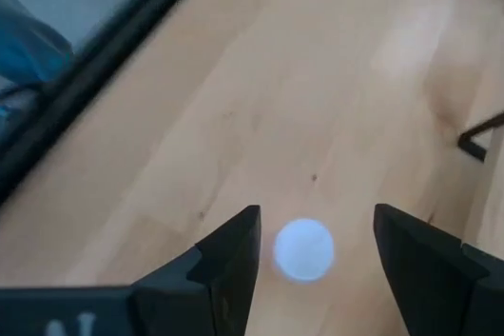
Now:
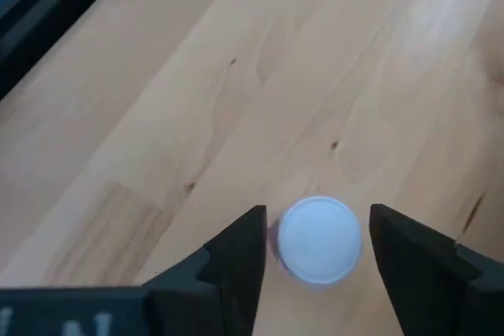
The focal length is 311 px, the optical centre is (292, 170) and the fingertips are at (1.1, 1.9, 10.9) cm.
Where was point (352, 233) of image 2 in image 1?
[325, 244]
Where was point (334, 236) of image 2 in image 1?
[313, 247]
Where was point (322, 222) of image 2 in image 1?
[305, 238]
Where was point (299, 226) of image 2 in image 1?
[288, 240]
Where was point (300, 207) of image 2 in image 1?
[289, 227]
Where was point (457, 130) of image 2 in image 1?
[412, 161]
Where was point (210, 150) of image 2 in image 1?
[216, 186]
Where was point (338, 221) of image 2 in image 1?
[317, 236]
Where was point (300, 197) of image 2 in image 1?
[288, 220]
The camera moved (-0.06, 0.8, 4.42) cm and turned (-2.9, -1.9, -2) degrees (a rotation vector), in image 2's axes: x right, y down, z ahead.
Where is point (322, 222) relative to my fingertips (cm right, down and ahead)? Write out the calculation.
In image 1: (305, 238)
Lens distortion: small
With the camera's turn undone = (305, 238) rotated by (2.9, 1.9, 2) degrees = (313, 222)
Shift in x = 313 - 322 = -9 px, too small to triangulate
Depth ≈ 9.1 cm
Right of the camera = (x - centre x) * depth / focal length = (322 - 292) * 9.1 / 311 = 0.9 cm
Down from the camera = (y - centre y) * depth / focal length = (222 - 170) * 9.1 / 311 = 1.5 cm
From the fingertips = (right, down, depth) - fingertips = (0.9, 1.5, 9.1) - (1.1, 1.9, 10.9) = (-0.2, -0.4, -1.8) cm
If I closed now, would that point be between the fingertips? yes
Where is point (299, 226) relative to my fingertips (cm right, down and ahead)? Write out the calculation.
In image 1: (288, 240)
Lens distortion: small
With the camera's turn undone = (288, 240) rotated by (2.9, 1.9, 2) degrees = (296, 224)
Shift in x = 296 - 299 = -3 px, too small to triangulate
Depth ≈ 9.0 cm
Right of the camera = (x - centre x) * depth / focal length = (299 - 292) * 9.0 / 311 = 0.2 cm
Down from the camera = (y - centre y) * depth / focal length = (226 - 170) * 9.0 / 311 = 1.6 cm
From the fingertips = (right, down, depth) - fingertips = (0.2, 1.6, 9.0) - (1.1, 1.9, 10.9) = (-0.9, -0.3, -1.9) cm
If I closed now, would that point be between the fingertips? yes
